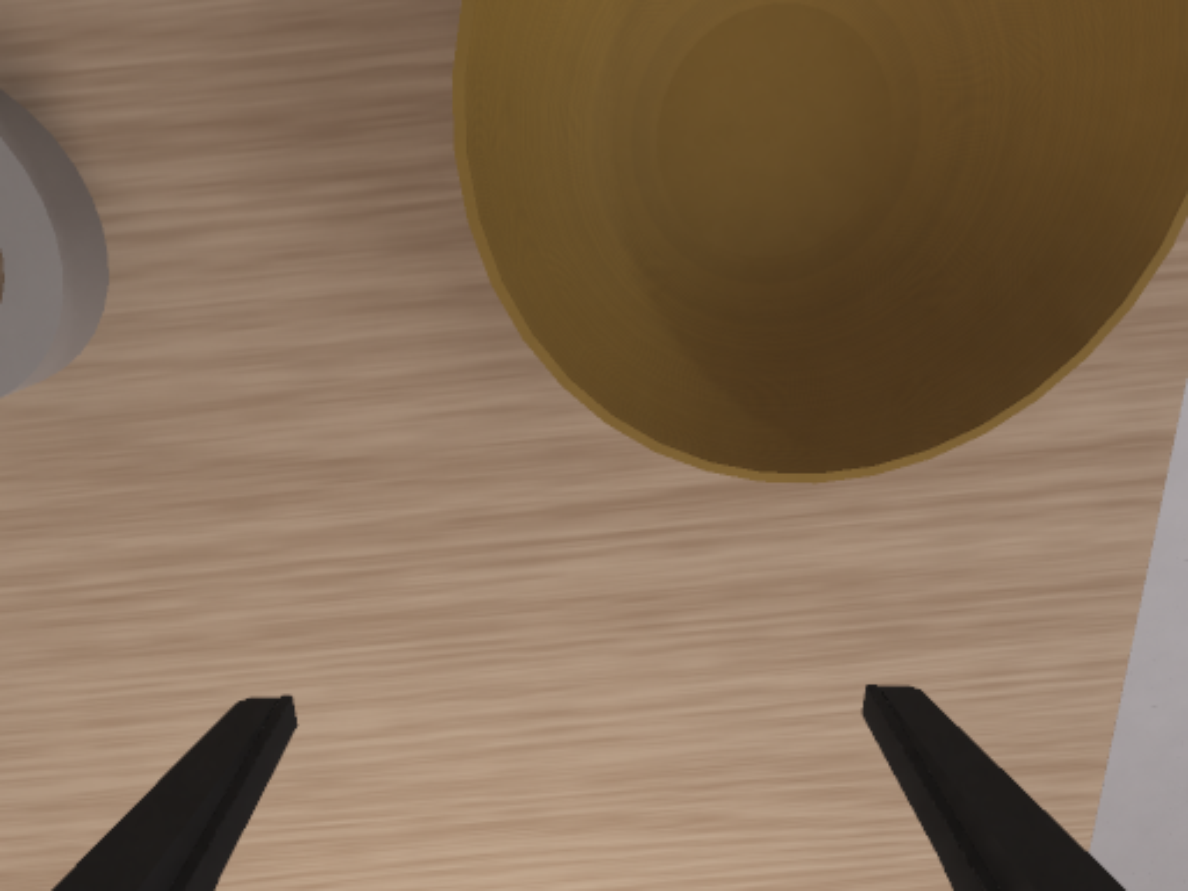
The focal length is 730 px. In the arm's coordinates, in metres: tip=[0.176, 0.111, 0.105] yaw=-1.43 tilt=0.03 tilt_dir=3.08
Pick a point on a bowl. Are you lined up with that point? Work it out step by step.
Bowl: at (817, 209)
Where the gripper would land: (581, 369)
Error right in the picture ≈ 0.080 m
Error up in the picture ≈ 0.056 m
Picture right, in the arm's axes = (cos(yaw), sin(yaw)) = (cos(-1.43), sin(-1.43)) = (0.140, -0.990)
Picture up, in the arm's axes = (-sin(yaw), cos(yaw)) = (0.990, 0.140)
Move = error right × picture right + error up × picture up = 0.080 × (0.140, -0.990) + 0.056 × (0.990, 0.140) = (0.067, -0.071) m
Goal = tip + move = (0.176, 0.111) + (0.067, -0.071) = (0.243, 0.040) m
Length of the move = √(0.067² + (-0.071)²) = 0.098 m
Lined up (within 0.02 m)? 0.098 ≥ 0.02, so no
